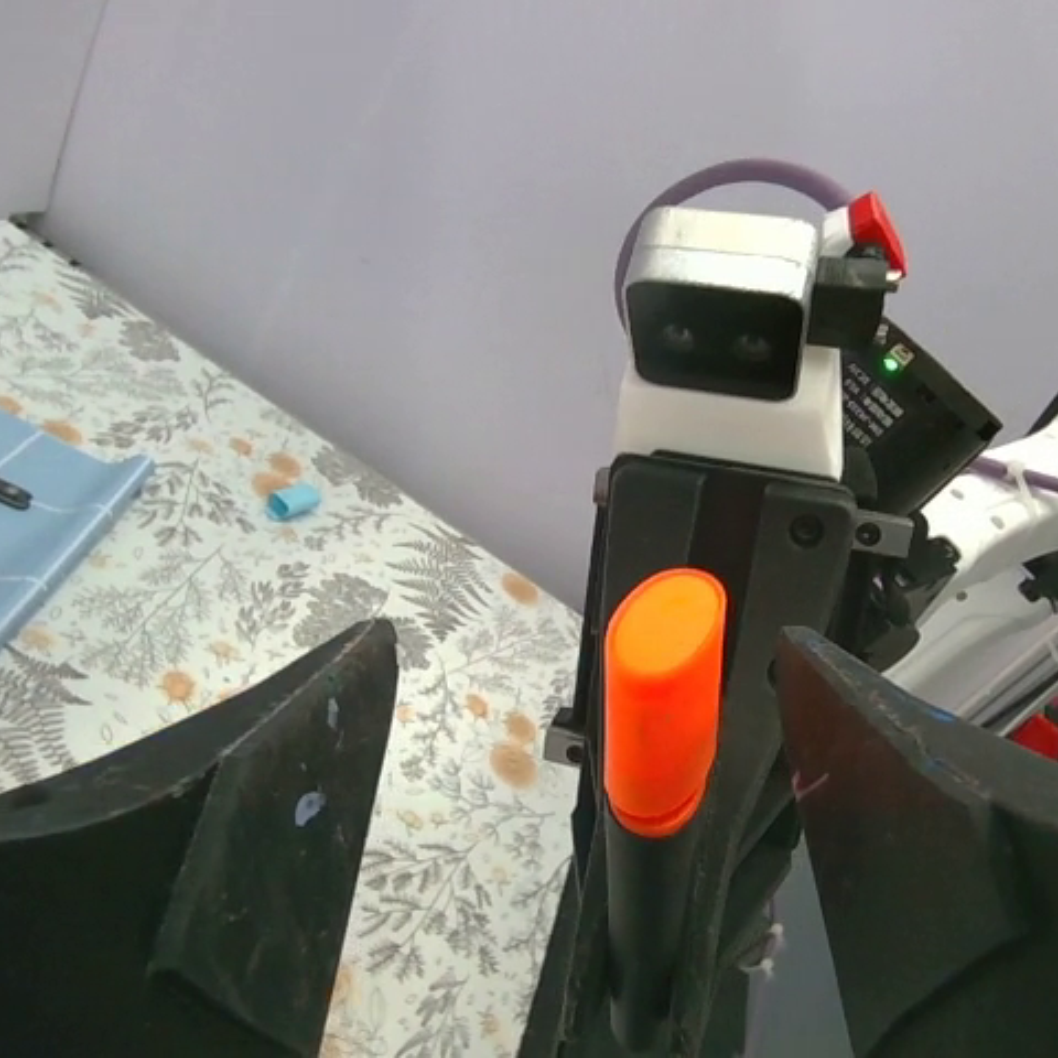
What does the bright orange cap measure across? A rough figure will do. Around 18mm.
What is the real-world size of the bright orange cap at its longest? A rough figure will do. Around 42mm.
